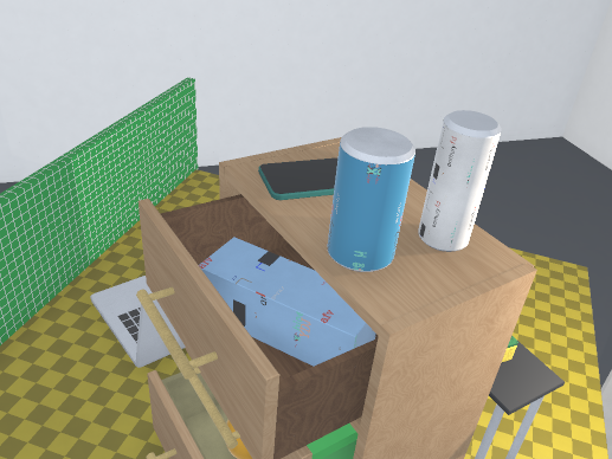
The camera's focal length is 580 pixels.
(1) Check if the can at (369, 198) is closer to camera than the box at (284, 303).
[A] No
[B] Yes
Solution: [B] Yes
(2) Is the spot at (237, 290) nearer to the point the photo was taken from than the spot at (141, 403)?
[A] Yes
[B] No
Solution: [A] Yes
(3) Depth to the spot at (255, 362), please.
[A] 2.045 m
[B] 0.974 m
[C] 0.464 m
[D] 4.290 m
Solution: [C] 0.464 m
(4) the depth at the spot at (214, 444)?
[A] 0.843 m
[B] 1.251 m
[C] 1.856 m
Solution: [A] 0.843 m
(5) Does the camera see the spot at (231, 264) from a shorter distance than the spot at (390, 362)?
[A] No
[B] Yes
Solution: [A] No
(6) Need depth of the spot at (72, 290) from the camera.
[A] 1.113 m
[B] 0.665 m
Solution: [A] 1.113 m
